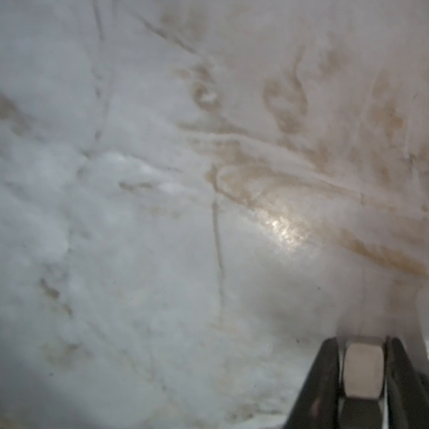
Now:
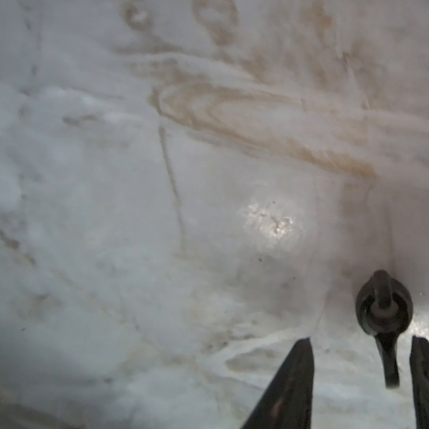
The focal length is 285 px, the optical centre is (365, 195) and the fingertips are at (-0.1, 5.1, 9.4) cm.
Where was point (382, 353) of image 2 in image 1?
out of view
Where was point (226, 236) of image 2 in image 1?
[266, 314]
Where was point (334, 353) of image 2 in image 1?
out of view
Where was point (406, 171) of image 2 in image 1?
out of view
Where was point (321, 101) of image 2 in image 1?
[380, 197]
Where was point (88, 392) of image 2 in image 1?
out of view
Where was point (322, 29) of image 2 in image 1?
[392, 129]
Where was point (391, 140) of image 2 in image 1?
out of view
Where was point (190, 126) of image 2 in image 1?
[245, 205]
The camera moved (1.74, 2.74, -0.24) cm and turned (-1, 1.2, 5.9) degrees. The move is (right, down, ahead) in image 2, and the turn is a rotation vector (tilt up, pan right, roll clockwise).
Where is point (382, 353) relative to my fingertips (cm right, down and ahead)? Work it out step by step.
Match in image 1: out of view, so can't triangulate
Depth ~ 10.1 cm
Right of the camera ~ 0.6 cm
Down from the camera ~ 5.2 cm
From the fingertips = (right, down, depth) - fingertips = (0.6, 5.2, 10.1) - (-0.1, 5.1, 9.4) = (0.7, 0.1, 0.7) cm
Between the fingers? maybe
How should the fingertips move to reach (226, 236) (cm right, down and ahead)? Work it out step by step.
Match in image 1: (266, 314)
Lens distortion: small
Without the rotation = (266, 314) rotated by (1, -1.2, -5.9) degrees = (273, 319)
Parallax in y = 319 - 236 = 83 px
Pixels from centre = 319 - 195 = 124 px
Depth = (focal length * move down - pixels from centre * move ahead) / parallax = (285 * 2.74 - 124 * (-0.24)) / 83 = (780.9 - (-29.76)) / 83 = 810.66 / 83 = 9.8 cm
Right of the camera = (x - centre x) * depth / focal length = (226 - 365) * 9.8 / 285 = -4.8 cm
Down from the camera = (y - centre y) * depth / focal length = (236 - 195) * 9.8 / 285 = 1.4 cm
From the fingertips = (right, down, depth) - fingertips = (-4.8, 1.4, 9.8) - (-0.1, 5.1, 9.4) = (-4.7, -3.7, 0.4) cm
Between the fingers? no
